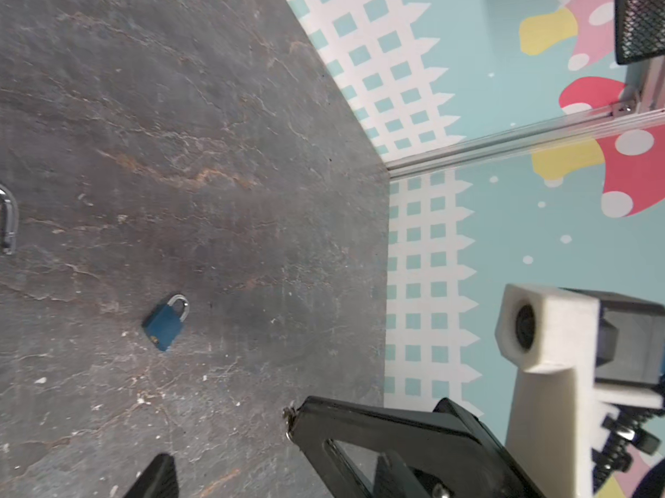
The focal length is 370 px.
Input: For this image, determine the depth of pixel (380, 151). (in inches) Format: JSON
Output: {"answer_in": 34.0}
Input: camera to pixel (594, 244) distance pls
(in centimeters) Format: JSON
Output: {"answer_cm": 69.2}
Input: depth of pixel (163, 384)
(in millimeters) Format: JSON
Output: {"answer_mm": 263}
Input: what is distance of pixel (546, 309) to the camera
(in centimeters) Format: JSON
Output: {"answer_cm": 15.4}
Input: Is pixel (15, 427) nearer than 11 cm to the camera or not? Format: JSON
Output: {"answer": false}
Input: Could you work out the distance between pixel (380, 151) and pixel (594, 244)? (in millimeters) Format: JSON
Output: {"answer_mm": 421}
